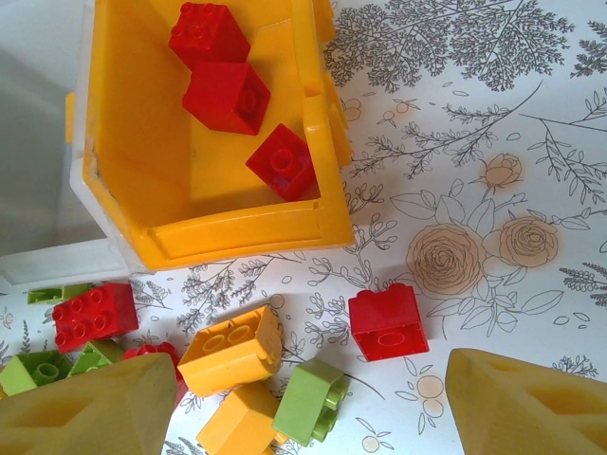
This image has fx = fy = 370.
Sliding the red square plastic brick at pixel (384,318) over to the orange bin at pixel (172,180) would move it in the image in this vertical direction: up.
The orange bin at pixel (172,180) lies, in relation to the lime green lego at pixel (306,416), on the left side of it in the image.
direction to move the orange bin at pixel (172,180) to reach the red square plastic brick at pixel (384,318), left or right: right
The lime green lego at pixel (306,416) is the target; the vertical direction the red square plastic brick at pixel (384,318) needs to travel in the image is down.
